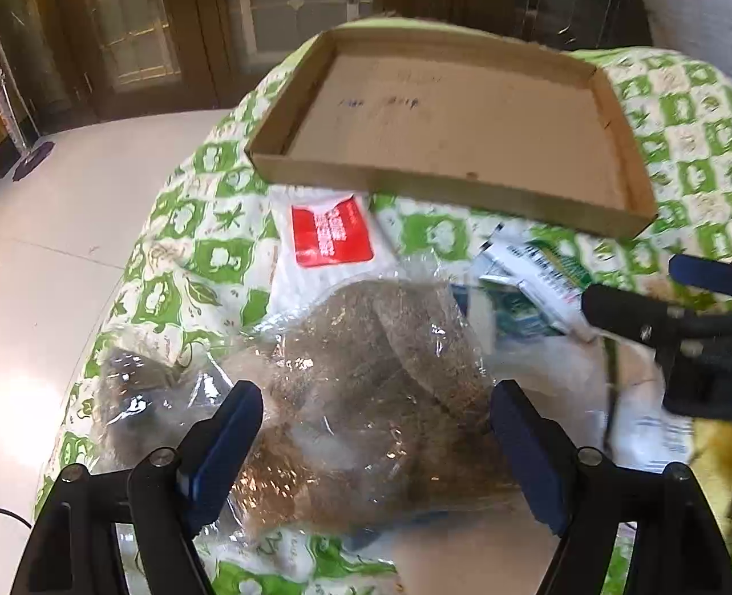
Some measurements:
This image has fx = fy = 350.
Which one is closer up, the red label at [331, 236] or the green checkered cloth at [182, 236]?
The red label

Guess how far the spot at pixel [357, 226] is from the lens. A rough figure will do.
Roughly 19 centimetres

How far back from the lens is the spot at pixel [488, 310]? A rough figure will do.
Roughly 18 centimetres

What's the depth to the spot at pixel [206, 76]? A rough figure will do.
Roughly 106 centimetres

